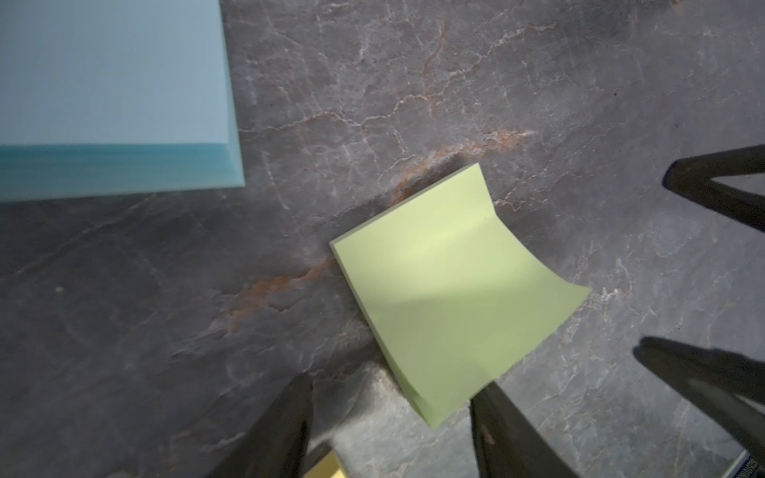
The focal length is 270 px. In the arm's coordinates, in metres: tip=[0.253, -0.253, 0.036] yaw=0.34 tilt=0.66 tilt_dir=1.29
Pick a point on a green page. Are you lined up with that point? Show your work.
Green page: at (442, 294)
Where the gripper would land, going straight down: (366, 365)
Gap right in the picture ≈ 0.032 m
Gap up in the picture ≈ 0.027 m
Picture right, in the arm's axes = (cos(yaw), sin(yaw)) = (cos(0.34), sin(0.34)) = (0.943, 0.333)
Picture up, in the arm's axes = (-sin(yaw), cos(yaw)) = (-0.333, 0.943)
Move = gap right × picture right + gap up × picture up = 0.032 × (0.943, 0.333) + 0.027 × (-0.333, 0.943) = (0.021, 0.036) m
Target = tip + move = (0.253, -0.253) + (0.021, 0.036) = (0.274, -0.217) m
Length of the move = √(0.021² + 0.036²) = 0.042 m
Lined up (within 0.02 m)? 0.042 ≥ 0.02, so no
